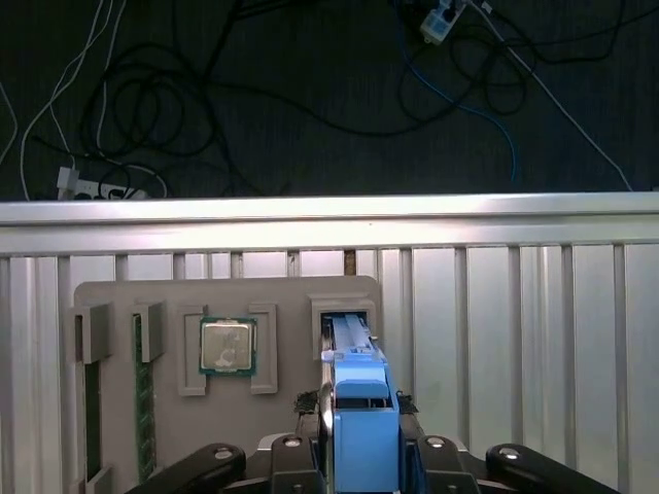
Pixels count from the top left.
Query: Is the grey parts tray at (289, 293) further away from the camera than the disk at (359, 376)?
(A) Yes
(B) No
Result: (A) Yes
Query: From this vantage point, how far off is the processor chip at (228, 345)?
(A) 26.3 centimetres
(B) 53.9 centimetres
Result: (A) 26.3 centimetres
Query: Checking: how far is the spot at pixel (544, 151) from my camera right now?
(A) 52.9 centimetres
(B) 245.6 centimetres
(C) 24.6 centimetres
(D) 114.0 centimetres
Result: (D) 114.0 centimetres
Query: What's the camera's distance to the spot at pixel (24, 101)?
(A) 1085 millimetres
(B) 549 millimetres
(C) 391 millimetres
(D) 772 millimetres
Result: (A) 1085 millimetres
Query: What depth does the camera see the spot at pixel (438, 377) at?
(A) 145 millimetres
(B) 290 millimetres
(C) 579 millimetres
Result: (B) 290 millimetres
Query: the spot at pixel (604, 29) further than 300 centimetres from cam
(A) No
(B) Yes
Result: (A) No
